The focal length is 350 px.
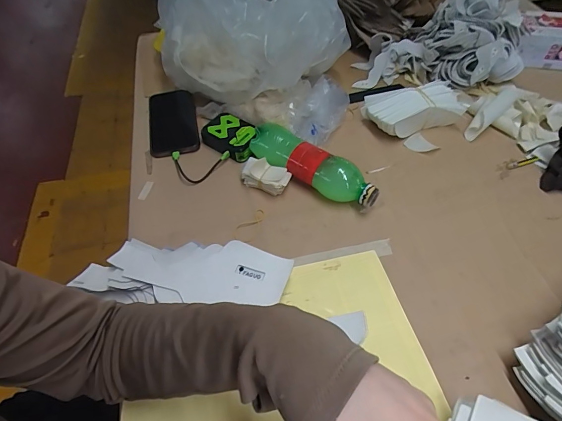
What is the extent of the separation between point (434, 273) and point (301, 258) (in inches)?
6.53

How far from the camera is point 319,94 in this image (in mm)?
548

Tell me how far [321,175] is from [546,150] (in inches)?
14.25

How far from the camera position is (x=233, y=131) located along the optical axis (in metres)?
0.555

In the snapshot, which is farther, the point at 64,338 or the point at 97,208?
the point at 97,208

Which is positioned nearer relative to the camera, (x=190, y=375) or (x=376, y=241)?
(x=190, y=375)

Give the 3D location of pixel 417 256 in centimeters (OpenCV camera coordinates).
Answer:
(17.5, 5.9, 44.6)

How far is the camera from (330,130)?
0.563 metres

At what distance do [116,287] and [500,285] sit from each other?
0.450 meters

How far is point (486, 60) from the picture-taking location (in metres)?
0.592

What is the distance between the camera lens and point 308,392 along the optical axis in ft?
0.573

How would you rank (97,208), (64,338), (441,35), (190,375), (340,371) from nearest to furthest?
(340,371) → (190,375) → (64,338) → (441,35) → (97,208)

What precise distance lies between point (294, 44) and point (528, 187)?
39.9 cm

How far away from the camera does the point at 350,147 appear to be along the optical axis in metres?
0.566

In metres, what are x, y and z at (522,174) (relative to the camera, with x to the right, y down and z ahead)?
(0.366, -0.055, 0.526)

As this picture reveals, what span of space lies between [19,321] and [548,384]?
450 mm

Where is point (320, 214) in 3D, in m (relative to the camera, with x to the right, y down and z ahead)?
(0.055, 0.005, 0.488)

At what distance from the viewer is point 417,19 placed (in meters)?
0.723

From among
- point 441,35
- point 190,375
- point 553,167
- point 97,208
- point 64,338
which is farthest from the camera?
point 97,208

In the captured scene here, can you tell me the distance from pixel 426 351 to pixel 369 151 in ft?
1.015

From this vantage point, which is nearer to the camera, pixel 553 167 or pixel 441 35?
pixel 553 167

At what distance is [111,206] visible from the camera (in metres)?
1.346

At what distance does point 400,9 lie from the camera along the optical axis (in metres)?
0.723
